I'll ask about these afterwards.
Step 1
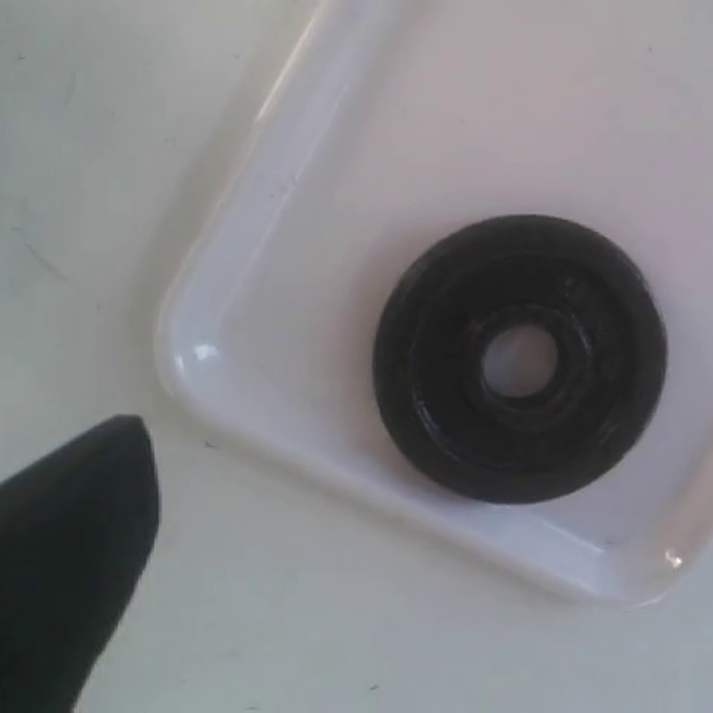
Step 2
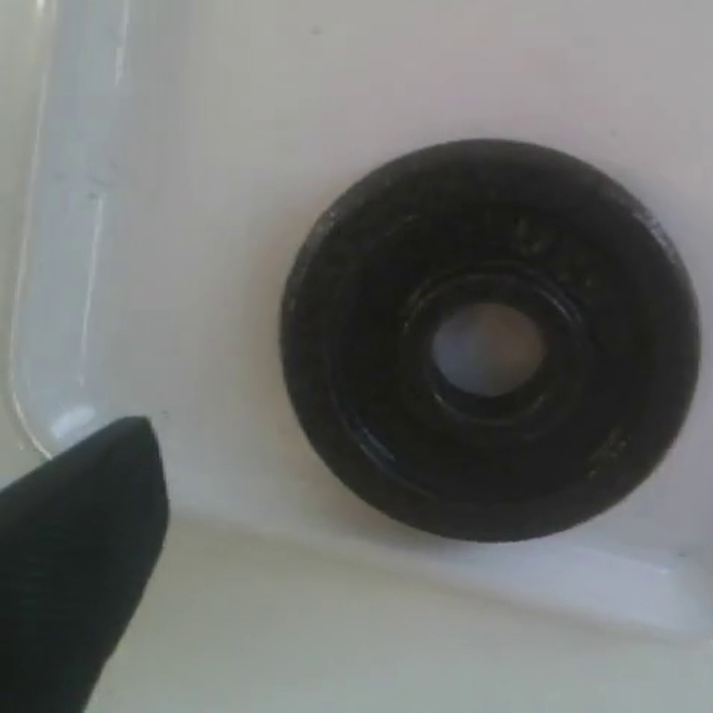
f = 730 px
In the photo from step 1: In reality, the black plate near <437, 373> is 0.095 meters wide.
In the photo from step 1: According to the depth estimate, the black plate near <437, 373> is 0.231 meters from the camera.
